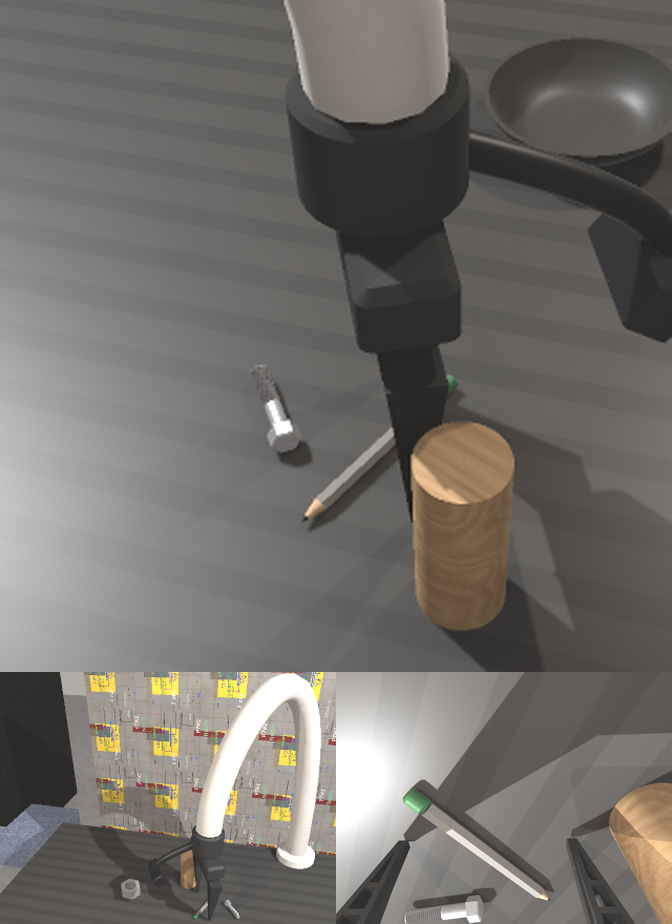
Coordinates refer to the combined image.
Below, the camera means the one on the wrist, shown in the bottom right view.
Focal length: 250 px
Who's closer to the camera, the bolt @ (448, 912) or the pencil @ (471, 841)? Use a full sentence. Of the bolt @ (448, 912) and the pencil @ (471, 841), the camera is closer to the pencil.
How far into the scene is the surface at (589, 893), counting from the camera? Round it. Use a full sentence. The distance between the lens and the surface at (589, 893) is 0.09 meters.
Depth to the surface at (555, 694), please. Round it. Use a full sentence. The distance between the camera and the surface at (555, 694) comes out to 0.09 meters.
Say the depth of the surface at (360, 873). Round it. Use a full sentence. Measured from the camera, the surface at (360, 873) is 0.14 meters away.
